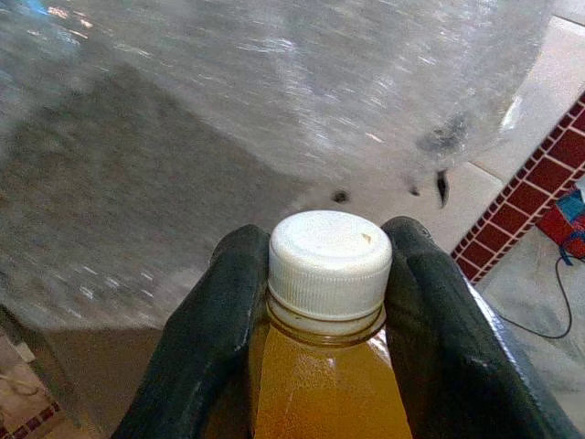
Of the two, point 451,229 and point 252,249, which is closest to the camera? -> point 252,249
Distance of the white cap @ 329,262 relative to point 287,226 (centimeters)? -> 1.5
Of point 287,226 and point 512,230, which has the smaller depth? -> point 287,226
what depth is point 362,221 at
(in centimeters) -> 8.6
